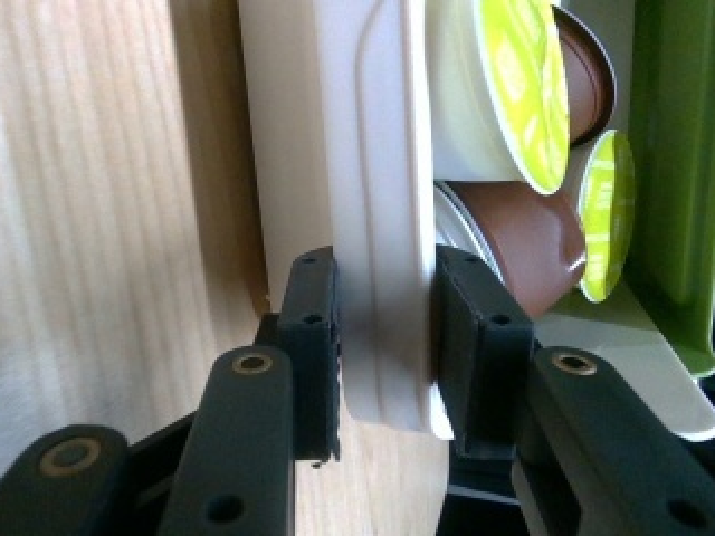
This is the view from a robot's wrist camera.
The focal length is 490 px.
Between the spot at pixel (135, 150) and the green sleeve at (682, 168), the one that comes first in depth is the spot at pixel (135, 150).
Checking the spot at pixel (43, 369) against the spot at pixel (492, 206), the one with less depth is the spot at pixel (43, 369).
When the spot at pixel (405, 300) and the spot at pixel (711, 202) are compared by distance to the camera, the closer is the spot at pixel (405, 300).
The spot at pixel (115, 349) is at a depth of 0.099m.
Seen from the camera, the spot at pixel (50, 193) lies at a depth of 0.084m.
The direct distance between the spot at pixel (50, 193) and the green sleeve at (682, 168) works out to 0.169m.
